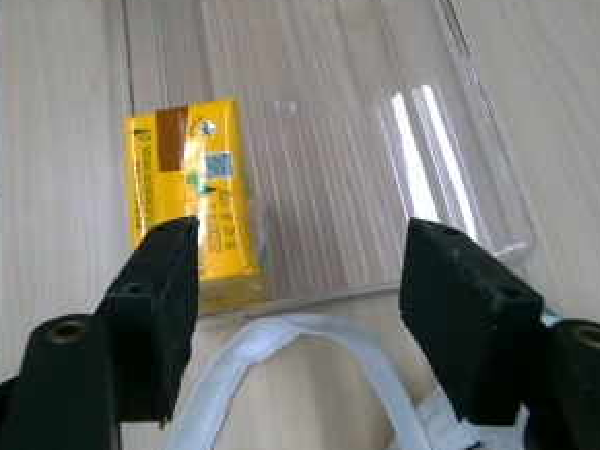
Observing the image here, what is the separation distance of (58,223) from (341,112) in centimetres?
18.6

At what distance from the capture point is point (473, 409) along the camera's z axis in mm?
76

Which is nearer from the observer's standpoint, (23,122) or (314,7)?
(23,122)

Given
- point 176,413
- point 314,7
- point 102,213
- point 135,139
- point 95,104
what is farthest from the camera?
point 314,7

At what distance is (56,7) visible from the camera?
0.988 ft

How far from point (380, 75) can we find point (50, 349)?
0.891ft

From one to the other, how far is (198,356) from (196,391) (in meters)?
0.021

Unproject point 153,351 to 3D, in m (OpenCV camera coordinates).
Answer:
(-0.023, 0.020, 0.068)

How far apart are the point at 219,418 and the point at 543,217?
210 millimetres

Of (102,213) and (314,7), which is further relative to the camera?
(314,7)

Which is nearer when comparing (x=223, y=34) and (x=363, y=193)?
(x=363, y=193)

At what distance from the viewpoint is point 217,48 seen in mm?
294

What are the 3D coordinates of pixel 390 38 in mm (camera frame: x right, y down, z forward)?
(59, -123, 298)

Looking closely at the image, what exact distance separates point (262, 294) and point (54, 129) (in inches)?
7.90

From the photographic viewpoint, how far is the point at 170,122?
15.2cm

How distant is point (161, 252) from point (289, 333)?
15.5cm

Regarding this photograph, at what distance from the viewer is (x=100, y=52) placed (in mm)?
291

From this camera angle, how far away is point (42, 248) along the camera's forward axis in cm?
25.3

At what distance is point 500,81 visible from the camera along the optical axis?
291 mm

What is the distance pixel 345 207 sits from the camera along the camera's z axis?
0.265 m

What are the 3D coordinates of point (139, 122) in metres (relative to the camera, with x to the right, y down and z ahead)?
(-0.056, -0.036, 0.152)

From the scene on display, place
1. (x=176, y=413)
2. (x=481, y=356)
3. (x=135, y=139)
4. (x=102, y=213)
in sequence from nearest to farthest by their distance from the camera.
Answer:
(x=481, y=356) → (x=135, y=139) → (x=176, y=413) → (x=102, y=213)

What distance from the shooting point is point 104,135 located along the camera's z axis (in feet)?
0.899
